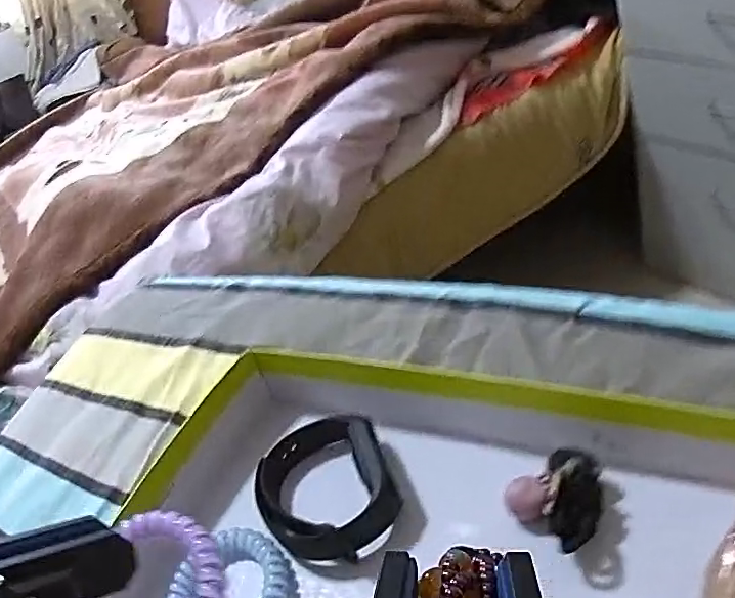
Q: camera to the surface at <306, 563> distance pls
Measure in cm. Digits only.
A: 21.7
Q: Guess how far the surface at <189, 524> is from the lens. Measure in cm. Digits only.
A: 17.1
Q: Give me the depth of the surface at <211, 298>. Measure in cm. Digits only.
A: 40.1
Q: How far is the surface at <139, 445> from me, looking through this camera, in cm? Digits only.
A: 30.7
